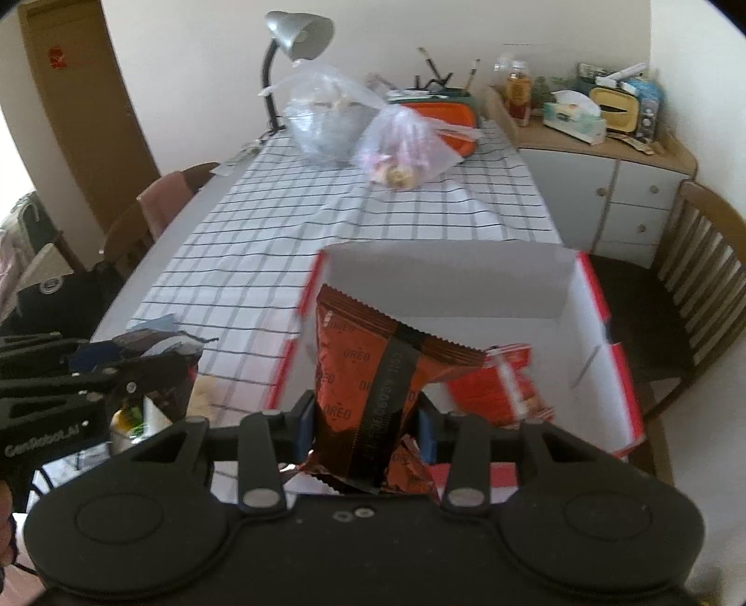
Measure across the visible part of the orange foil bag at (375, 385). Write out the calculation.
Physical size ≈ 6.2 cm
Edge pixels: (336, 477), (402, 324)
Apparent size = √((402 - 336)² + (477 - 324)²) = 167 px
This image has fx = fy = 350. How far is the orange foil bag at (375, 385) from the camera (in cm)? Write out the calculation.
Depth = focal length · physical size / apparent size = 350 · 6.2 / 167 = 13.0 cm
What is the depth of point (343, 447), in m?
0.118
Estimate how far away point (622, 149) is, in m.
0.658
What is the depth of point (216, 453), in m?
0.083
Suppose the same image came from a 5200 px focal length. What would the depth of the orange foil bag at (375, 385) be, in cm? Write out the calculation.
Depth = focal length · physical size / apparent size = 5200 · 6.2 / 167 = 193.1 cm
